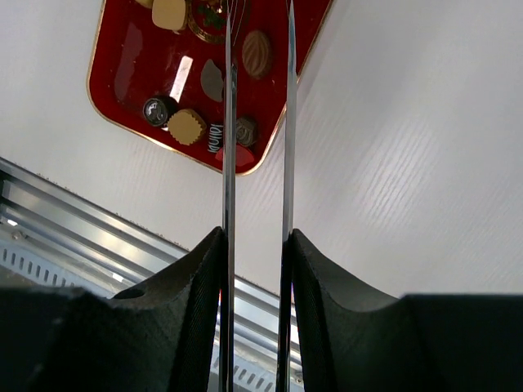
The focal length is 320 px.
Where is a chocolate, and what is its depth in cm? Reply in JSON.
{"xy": [257, 52], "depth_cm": 24.4}
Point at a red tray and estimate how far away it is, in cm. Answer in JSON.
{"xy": [136, 59], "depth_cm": 27.3}
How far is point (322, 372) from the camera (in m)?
0.073
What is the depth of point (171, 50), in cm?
26.6
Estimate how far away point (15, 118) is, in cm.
31.3
